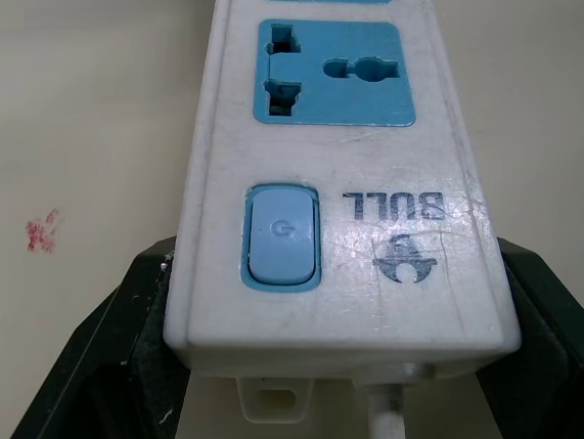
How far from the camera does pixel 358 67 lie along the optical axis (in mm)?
89

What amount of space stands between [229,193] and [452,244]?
0.04m

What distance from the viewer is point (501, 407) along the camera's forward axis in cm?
6.9

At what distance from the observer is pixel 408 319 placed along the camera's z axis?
0.208ft

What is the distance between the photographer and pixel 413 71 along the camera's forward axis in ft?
0.29

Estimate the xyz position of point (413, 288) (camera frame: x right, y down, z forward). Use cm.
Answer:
(2.0, 1.1, 6.6)

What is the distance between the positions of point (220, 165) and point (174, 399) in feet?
0.14

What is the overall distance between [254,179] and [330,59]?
3.5 centimetres

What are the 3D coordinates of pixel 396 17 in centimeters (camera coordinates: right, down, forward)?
(2.5, -4.8, 9.4)

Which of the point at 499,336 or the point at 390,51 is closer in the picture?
the point at 499,336

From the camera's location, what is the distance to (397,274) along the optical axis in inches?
2.62

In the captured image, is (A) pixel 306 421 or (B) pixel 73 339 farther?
(A) pixel 306 421

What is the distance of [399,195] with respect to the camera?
0.07 m

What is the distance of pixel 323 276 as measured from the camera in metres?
0.07

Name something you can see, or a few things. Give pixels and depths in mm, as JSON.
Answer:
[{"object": "blue switch", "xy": [281, 234], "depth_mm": 69}]

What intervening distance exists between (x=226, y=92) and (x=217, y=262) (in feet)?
0.12

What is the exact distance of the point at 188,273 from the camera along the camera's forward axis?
6.6cm
